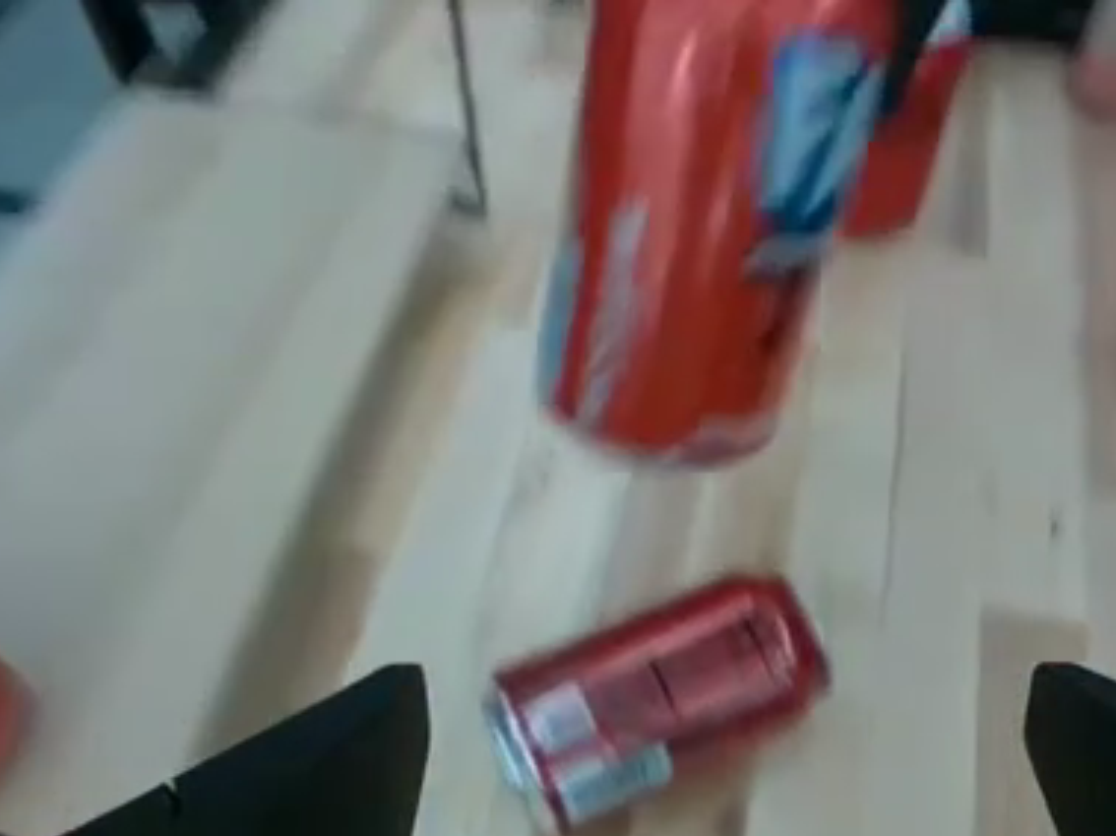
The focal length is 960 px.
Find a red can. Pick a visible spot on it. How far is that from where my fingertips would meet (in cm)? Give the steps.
Where the fingertips would meet: pixel (729, 707), depth ≈ 11.0 cm
Red can: pixel (733, 87), depth ≈ 19.4 cm
Ahead = object depth - fingertip depth = 19.4 - 11.0 = 8.4 cm
Right of the fingertips ≈ 0.9 cm
Down from the fingertips ≈ -11.1 cm
Distance = √(ahead² + right² + down²) = √(8.4² + 0.9² + (-11.1)²) = 13.9 cm
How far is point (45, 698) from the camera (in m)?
0.345
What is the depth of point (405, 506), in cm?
44.6
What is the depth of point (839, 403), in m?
0.483
